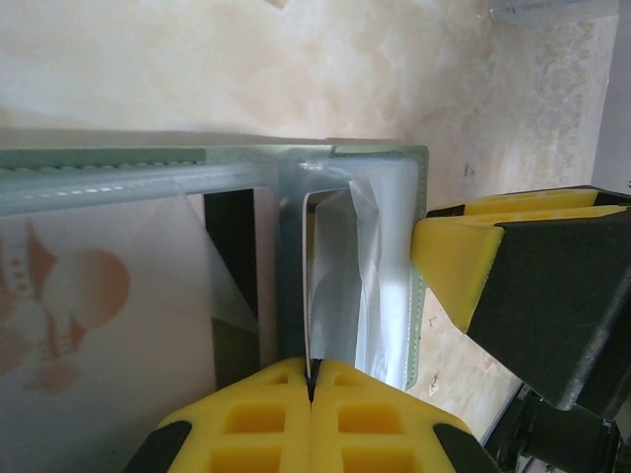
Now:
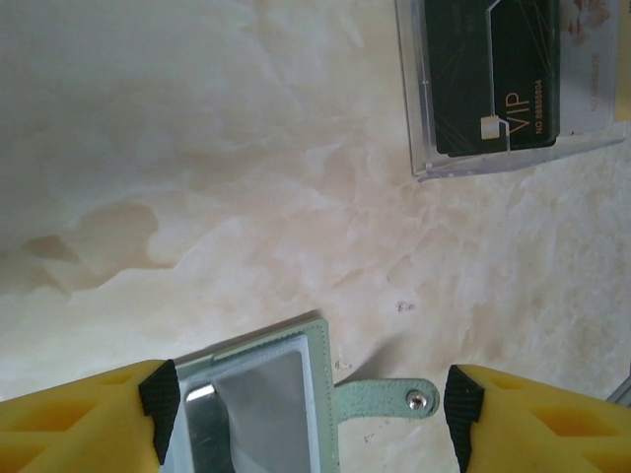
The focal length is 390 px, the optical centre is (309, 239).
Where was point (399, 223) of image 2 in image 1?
[475, 65]
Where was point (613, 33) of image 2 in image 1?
out of view
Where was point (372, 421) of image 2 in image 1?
[436, 301]
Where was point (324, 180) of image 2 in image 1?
out of view
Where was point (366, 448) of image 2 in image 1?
[429, 333]
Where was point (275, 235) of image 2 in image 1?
[383, 19]
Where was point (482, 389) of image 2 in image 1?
on the gripper
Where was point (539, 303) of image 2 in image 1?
hidden
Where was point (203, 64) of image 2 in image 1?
out of view
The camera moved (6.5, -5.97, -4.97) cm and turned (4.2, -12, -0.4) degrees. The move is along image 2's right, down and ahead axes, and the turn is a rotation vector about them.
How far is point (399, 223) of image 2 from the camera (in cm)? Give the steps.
Match in image 1: (475, 65)
Lens distortion: small
With the camera's turn undone = (475, 65) rotated by (-4.2, 12, 0.4) degrees = (576, 81)
Shift in x = 576 − 399 = 177 px
Pixels from centre = 576 − 309 = 267 px
Depth = (focal length × move right − pixels from centre × move ahead) / shift = (390 × 6.5 − 267 × (-4.97)) / 177 = (2535 − (-1326.99)) / 177 = 3861.99 / 177 = 21.8 cm
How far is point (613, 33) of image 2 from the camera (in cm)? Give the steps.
Match in image 1: out of view, so can't triangulate
Depth ≈ 18.9 cm
